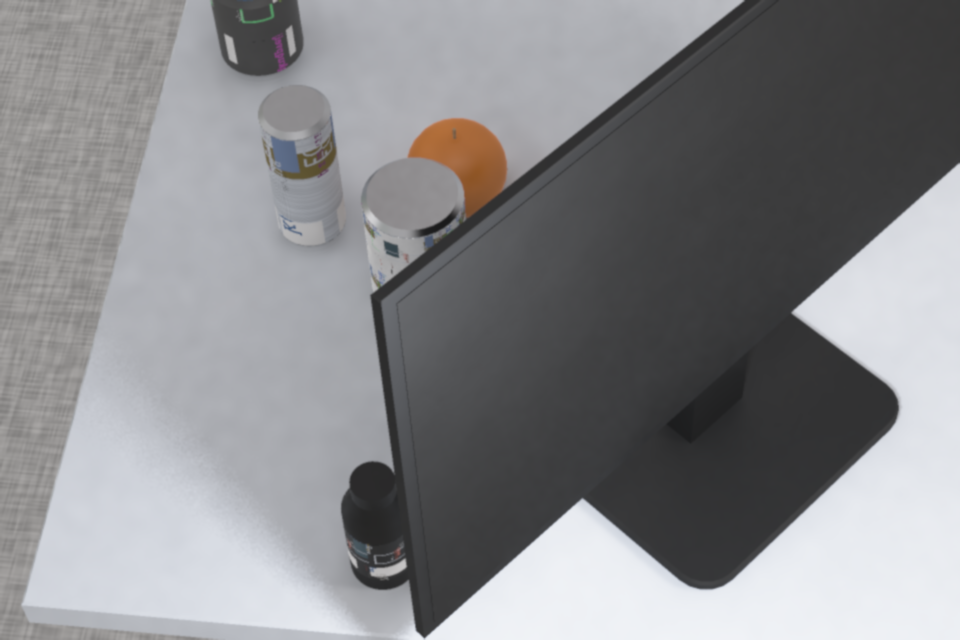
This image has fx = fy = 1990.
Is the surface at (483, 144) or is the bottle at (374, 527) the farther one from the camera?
Depth comparison of the surface at (483, 144) and the bottle at (374, 527): the farther is the surface at (483, 144).
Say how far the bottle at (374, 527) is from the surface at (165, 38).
Going straight from the bottle at (374, 527) to the surface at (165, 38) covers 170cm.
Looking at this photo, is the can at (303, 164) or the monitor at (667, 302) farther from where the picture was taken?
Given the can at (303, 164) and the monitor at (667, 302), the farther one from the lens is the can.
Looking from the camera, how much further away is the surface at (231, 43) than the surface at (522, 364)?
The distance from the camera to the surface at (231, 43) minus the distance to the surface at (522, 364) comes out to 51cm.
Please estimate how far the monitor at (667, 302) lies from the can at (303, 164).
In the real scene, the monitor at (667, 302) and the can at (303, 164) are separated by 37cm, point to point.
